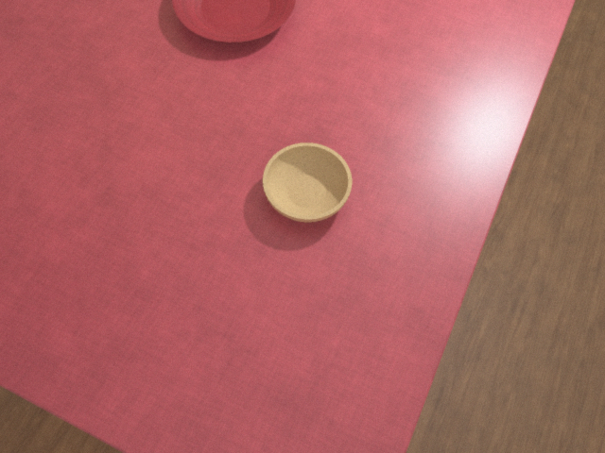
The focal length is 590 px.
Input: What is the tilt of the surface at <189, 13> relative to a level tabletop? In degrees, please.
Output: 30°
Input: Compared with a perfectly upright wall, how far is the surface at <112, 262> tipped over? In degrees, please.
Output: 90°
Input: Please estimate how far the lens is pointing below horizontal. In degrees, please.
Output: 64°
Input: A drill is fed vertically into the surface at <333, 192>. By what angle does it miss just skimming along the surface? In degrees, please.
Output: 64°
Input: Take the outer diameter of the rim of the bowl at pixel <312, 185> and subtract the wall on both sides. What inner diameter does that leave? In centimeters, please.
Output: 10.1 cm
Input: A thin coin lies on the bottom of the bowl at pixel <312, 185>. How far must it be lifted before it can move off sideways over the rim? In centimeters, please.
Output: 2.7 cm
